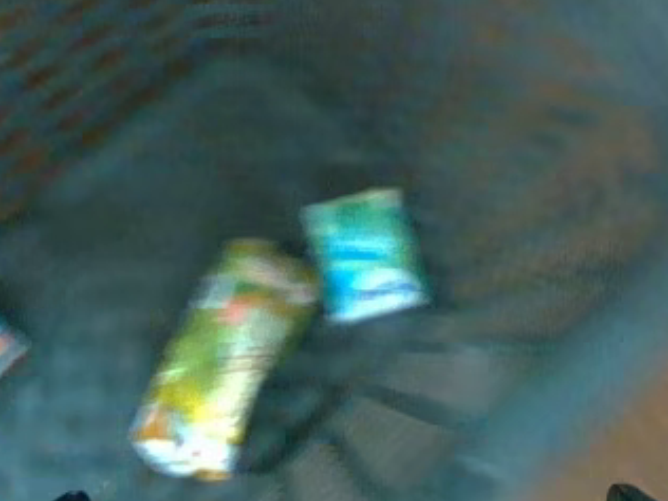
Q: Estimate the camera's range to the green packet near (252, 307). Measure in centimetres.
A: 38.4 centimetres
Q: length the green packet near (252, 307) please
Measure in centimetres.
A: 13.7 centimetres
